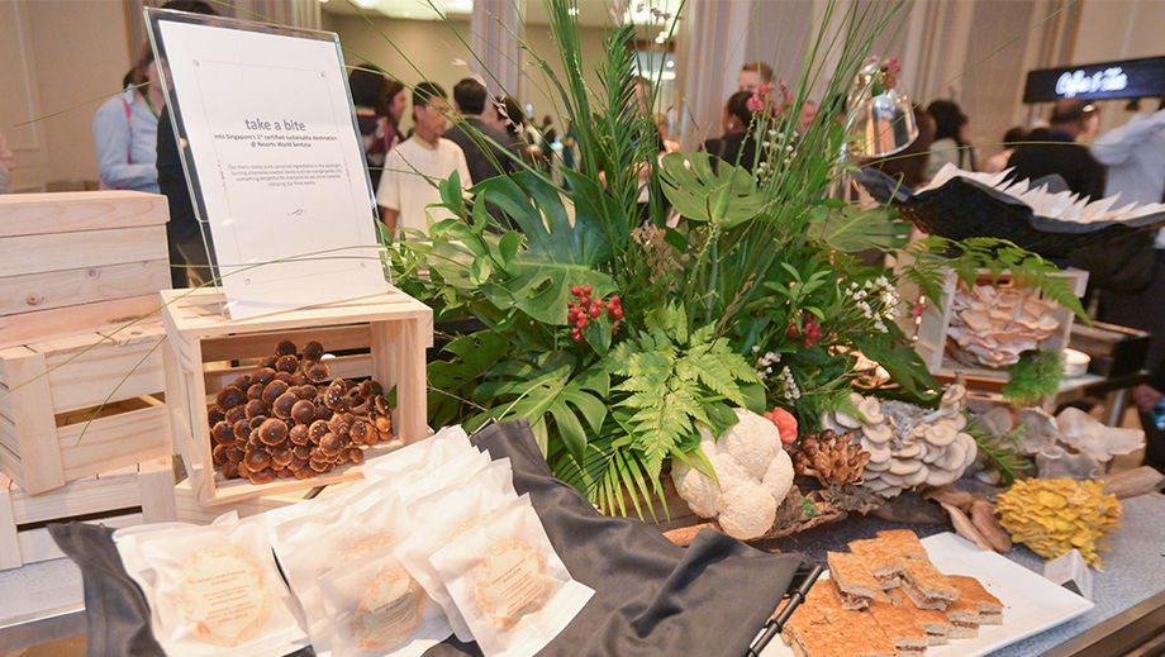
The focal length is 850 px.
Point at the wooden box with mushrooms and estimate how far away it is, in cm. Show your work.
Pixel: (291, 391)
Opposite edges: (172, 412), (423, 366)
Span in the image = sqrt((423 - 172)^2 + (412 - 366)^2) = 255 px
Physical span: about 28.0 cm
Depth = focal length * physical span / span in the image = 850 * 28.0 / 255 = 93.3 cm
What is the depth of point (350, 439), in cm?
94.3
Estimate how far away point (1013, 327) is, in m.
1.357
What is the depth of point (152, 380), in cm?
102.8
